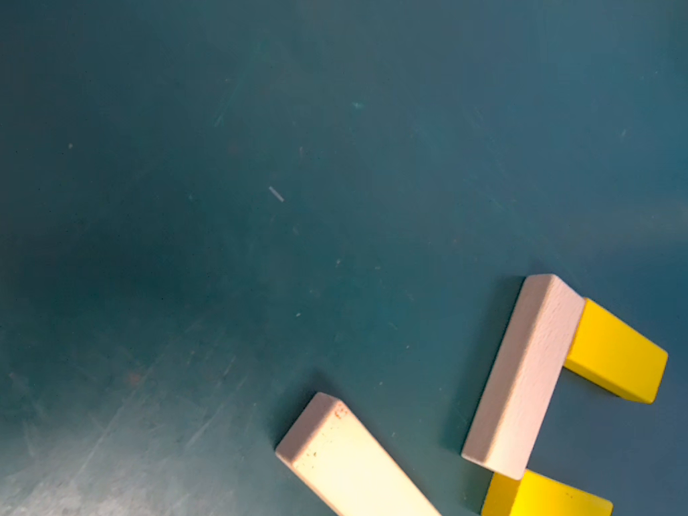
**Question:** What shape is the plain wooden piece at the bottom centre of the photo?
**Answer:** A long rectangular block

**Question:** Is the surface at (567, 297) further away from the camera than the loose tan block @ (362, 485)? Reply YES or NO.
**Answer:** YES

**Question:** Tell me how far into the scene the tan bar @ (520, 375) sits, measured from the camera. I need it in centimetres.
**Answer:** 21.7

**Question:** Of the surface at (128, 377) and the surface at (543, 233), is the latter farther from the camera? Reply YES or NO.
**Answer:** YES

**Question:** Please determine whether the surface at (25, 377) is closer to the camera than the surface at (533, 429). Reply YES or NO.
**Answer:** YES

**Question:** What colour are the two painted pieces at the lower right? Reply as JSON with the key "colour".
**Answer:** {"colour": "yellow"}

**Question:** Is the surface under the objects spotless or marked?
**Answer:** The surface is marked with scratches and small specks.

